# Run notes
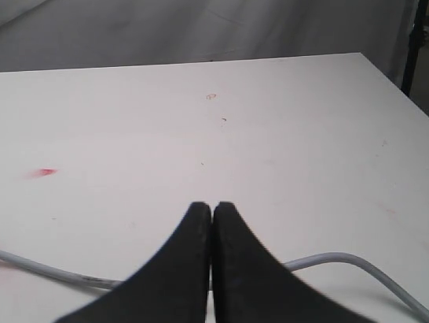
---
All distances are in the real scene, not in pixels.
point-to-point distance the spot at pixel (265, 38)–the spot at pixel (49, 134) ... 62 cm
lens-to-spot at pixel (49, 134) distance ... 49 cm
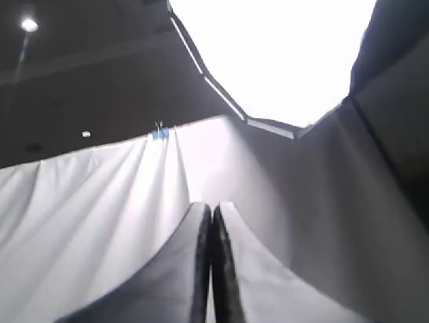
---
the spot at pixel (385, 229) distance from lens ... 69 cm
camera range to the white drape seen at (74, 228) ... 98 cm
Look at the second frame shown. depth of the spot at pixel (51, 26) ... 216 cm
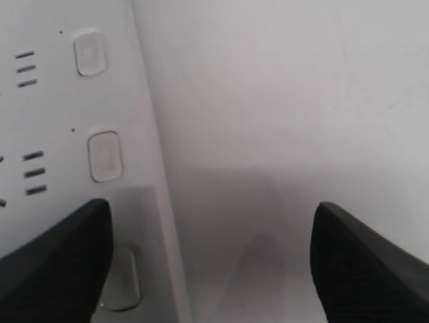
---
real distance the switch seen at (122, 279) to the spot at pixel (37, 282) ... 5 cm
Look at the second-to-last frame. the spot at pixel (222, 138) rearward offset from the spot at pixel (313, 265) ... 27 cm
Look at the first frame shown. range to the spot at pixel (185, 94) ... 57 cm
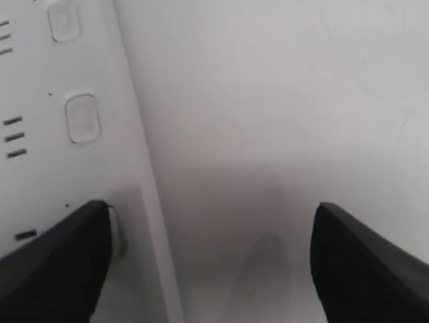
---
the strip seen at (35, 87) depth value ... 14 cm
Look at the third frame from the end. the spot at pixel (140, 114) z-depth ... 305 cm
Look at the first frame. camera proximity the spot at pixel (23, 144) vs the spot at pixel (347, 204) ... the spot at pixel (347, 204)
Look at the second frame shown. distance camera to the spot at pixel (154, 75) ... 266 cm
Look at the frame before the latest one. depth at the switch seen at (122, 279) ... 12 cm
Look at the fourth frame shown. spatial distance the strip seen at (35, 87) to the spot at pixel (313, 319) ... 13 cm
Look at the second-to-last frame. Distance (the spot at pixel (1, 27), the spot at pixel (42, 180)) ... 6 cm
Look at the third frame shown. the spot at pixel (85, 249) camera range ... 10 cm
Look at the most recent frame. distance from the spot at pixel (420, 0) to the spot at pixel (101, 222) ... 15 cm
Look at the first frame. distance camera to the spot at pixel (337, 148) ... 46 cm
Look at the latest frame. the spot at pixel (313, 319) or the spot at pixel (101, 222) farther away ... the spot at pixel (313, 319)
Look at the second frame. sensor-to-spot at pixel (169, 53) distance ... 249 cm
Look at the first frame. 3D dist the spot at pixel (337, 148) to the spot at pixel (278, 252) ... 17 cm
